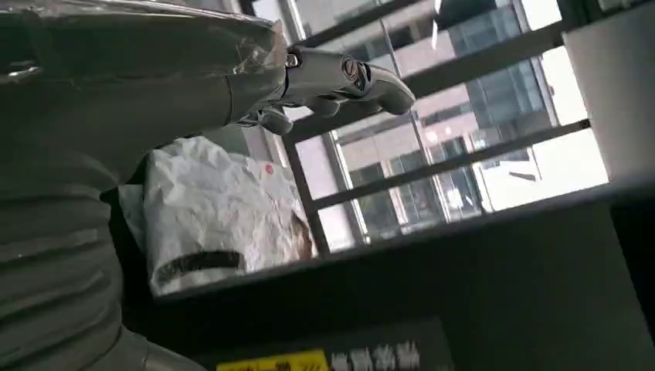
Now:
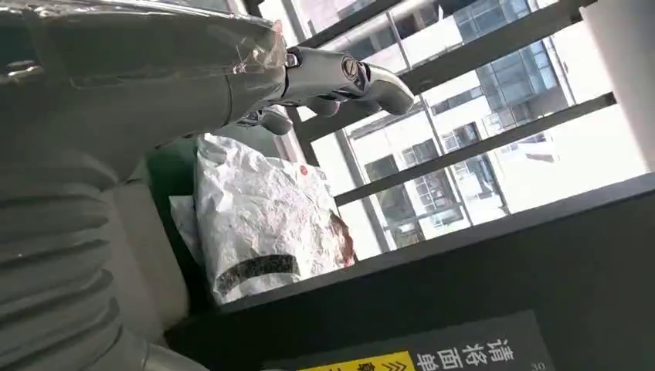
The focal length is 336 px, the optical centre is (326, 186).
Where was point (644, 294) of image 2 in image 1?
[539, 306]
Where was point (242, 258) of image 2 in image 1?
[186, 251]
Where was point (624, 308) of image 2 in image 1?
[521, 320]
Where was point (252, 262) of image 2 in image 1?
[196, 256]
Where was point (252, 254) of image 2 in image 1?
[197, 248]
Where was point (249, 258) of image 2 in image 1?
[193, 252]
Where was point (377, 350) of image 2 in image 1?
[295, 348]
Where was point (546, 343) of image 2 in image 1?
[449, 351]
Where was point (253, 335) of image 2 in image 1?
[176, 326]
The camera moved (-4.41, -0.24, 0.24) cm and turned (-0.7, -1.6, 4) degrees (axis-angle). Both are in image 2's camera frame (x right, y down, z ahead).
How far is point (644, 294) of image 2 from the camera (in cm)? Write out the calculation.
In image 1: (539, 306)
Lens distortion: small
Corrected for the turn = (539, 306) rotated by (0.7, 1.6, -4) degrees = (559, 288)
Shift in x = 559 - 644 = -85 px
Pixels from centre = 559 - 326 = 233 px
Depth = (focal length · move right - pixels from centre · move ahead) / shift = (336 · (-4.41) - 233 · 0.24) / (-85) = (-1481.76 - 55.92) / (-85) = -1537.68 / (-85) = 18.1 cm
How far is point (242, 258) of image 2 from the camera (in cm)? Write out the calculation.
In image 1: (186, 251)
Lens distortion: small
Corrected for the turn = (186, 251) rotated by (0.7, 1.6, -4) degrees = (202, 255)
Shift in x = 202 - 242 = -40 px
Pixels from centre = 202 - 326 = -124 px
Depth = (focal length · move right - pixels from centre · move ahead) / shift = (336 · (-4.41) - (-124) · 0.24) / (-40) = (-1481.76 - (-29.76)) / (-40) = -1452 / (-40) = 36.3 cm
